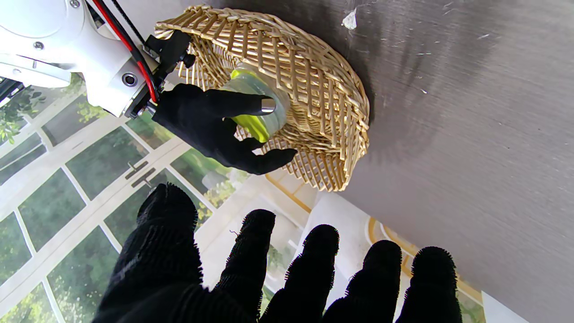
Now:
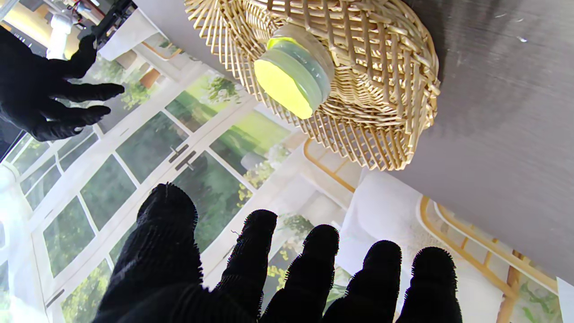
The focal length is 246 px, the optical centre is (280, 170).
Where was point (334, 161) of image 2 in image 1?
[292, 182]
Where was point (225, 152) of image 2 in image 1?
[186, 171]
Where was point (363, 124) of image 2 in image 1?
[315, 150]
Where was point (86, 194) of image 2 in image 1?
[25, 210]
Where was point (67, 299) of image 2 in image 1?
out of view
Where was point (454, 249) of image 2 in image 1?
hidden
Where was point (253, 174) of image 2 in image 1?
[214, 193]
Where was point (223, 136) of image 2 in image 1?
[186, 154]
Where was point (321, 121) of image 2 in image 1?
[279, 145]
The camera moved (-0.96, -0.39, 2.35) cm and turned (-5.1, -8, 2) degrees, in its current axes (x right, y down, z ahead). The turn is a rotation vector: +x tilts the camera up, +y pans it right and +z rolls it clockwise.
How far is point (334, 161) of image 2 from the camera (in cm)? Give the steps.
Same point in image 1: (292, 182)
Lens distortion: small
With the camera's turn undone = (292, 182) rotated by (5.1, 8, -2) degrees = (327, 159)
Parallax in x = 327 - 334 = -7 px, too small to triangulate
Estimated depth ≈ 56.7 cm
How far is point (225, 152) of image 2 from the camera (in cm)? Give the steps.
Same point in image 1: (186, 171)
Lens distortion: small
With the camera's turn undone = (186, 171) rotated by (5.1, 8, -2) degrees = (223, 152)
Parallax in x = 223 - 225 = -2 px, too small to triangulate
Estimated depth ≈ 68.1 cm
